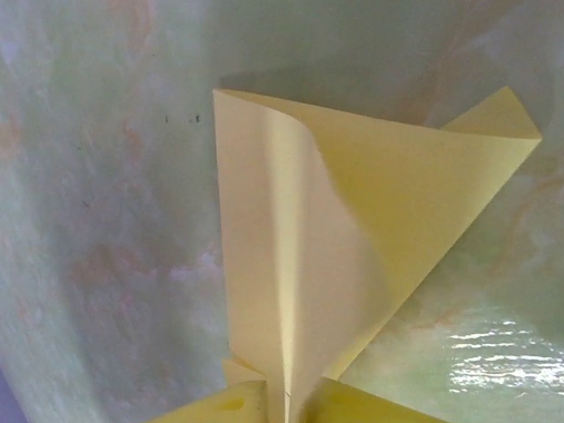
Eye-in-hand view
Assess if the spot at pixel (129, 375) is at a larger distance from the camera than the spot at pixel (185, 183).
Yep
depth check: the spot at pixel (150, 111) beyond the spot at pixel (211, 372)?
Nope
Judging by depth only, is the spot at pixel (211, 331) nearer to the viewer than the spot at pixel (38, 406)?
Yep
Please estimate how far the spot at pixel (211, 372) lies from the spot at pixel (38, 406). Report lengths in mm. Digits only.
405
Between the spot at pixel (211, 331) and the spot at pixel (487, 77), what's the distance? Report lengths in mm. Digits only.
139
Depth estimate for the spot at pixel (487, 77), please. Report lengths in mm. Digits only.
83
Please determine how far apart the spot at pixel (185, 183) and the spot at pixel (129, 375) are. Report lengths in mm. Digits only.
160
